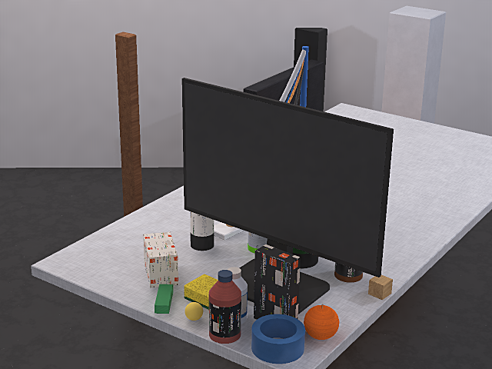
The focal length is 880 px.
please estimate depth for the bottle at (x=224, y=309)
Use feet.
roughly 5.9 feet
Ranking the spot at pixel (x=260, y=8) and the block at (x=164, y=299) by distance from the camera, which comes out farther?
the spot at pixel (x=260, y=8)
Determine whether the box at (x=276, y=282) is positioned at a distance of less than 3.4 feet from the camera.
nope
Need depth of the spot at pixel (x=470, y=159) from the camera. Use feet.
roughly 9.1 feet
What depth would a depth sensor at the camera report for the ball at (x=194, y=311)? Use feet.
roughly 6.2 feet
